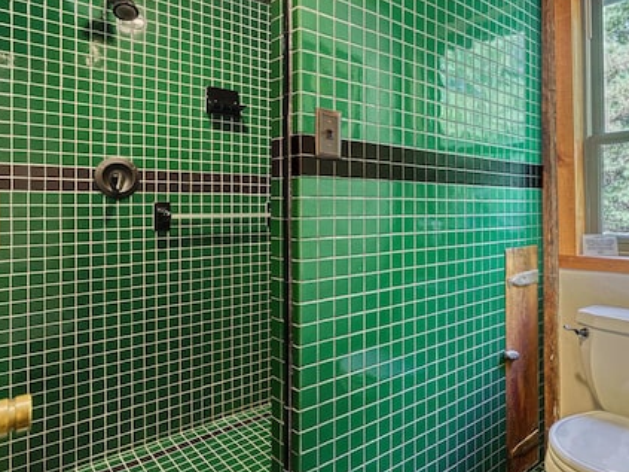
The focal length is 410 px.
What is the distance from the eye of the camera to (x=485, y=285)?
63.0 inches

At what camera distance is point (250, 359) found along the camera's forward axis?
2.58 m

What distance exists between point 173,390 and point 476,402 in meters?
1.52

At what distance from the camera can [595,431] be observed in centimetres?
136

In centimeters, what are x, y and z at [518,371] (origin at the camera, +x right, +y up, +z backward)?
(90, -59, -175)

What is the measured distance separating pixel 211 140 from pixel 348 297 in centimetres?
148

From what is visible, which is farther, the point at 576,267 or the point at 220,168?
the point at 220,168

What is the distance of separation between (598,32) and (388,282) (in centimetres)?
157

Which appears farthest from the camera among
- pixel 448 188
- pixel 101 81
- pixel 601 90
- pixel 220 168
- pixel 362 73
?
pixel 220 168

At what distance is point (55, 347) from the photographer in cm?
200

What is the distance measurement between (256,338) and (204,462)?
683 millimetres

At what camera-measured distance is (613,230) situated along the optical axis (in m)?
1.70

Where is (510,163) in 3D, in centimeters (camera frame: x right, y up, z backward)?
(85, 31, -166)

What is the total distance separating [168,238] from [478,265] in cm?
153

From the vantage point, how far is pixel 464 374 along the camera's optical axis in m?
1.54

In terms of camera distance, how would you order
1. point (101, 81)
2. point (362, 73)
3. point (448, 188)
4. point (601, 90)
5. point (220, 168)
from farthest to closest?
point (220, 168)
point (101, 81)
point (601, 90)
point (448, 188)
point (362, 73)

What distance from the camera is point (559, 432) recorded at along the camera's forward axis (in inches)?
53.7

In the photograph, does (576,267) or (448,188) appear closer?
(448,188)

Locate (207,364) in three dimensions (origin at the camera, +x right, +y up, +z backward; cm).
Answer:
(-55, -68, -241)

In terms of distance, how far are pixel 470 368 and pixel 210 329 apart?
1.43 m

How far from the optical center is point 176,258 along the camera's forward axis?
89.7 inches

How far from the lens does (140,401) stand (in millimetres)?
2221
